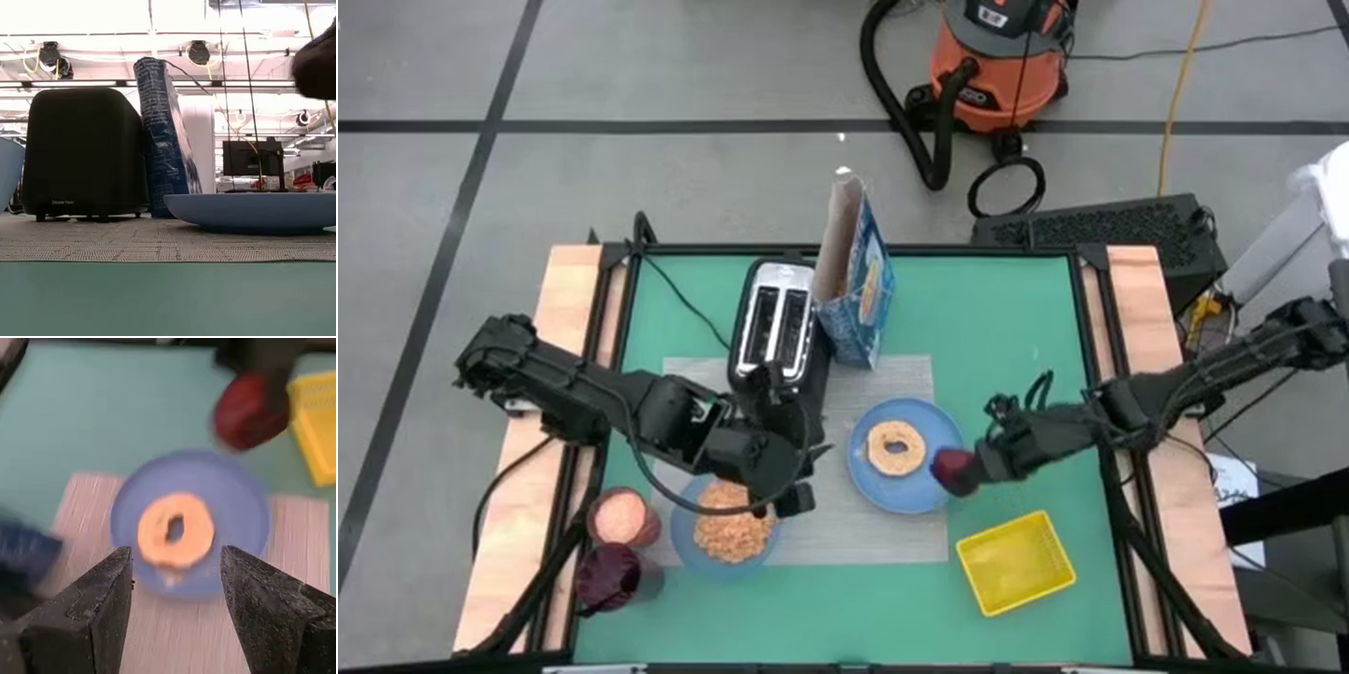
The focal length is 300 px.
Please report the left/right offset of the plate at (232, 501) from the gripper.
right: 9.0cm
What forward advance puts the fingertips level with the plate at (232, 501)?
27.3cm
